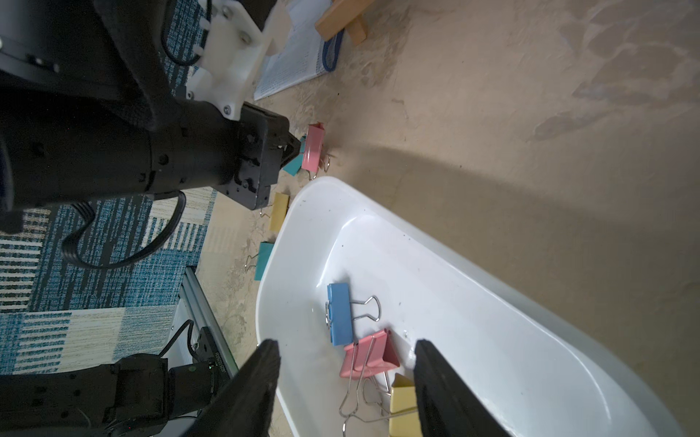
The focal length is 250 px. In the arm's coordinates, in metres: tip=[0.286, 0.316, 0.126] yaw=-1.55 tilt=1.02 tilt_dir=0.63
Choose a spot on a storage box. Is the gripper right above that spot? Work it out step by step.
Storage box: pixel (492, 341)
Spot straight below the gripper: (455, 331)
Gap right in the picture ≈ 0.023 m
Gap up in the picture ≈ -0.003 m
Picture right, in the arm's axes = (cos(yaw), sin(yaw)) = (cos(-1.55), sin(-1.55)) = (0.021, -1.000)
Picture up, in the arm's axes = (-sin(yaw), cos(yaw)) = (1.000, 0.021)
Move = gap right * picture right + gap up * picture up = 0.023 * (0.021, -1.000) + (-0.003) * (1.000, 0.021) = (-0.003, -0.023) m
Target = tip + move = (0.286, 0.316) + (-0.003, -0.023) = (0.283, 0.293) m
Distance to move = sqrt((-0.003)^2 + (-0.023)^2) = 0.023 m
Lined up (within 0.02 m)? 0.023 >= 0.02, so no
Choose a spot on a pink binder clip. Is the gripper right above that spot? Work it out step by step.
Pink binder clip: pixel (314, 148)
Spot straight below the gripper: (455, 331)
Gap right in the picture ≈ -0.132 m
Gap up in the picture ≈ 0.182 m
Picture right, in the arm's axes = (cos(yaw), sin(yaw)) = (cos(-1.55), sin(-1.55)) = (0.021, -1.000)
Picture up, in the arm's axes = (-sin(yaw), cos(yaw)) = (1.000, 0.021)
Move = gap right * picture right + gap up * picture up = -0.132 * (0.021, -1.000) + 0.182 * (1.000, 0.021) = (0.179, 0.136) m
Target = tip + move = (0.286, 0.316) + (0.179, 0.136) = (0.465, 0.452) m
Distance to move = sqrt(0.179^2 + 0.136^2) = 0.225 m
Lined up (within 0.02 m)? 0.225 >= 0.02, so no
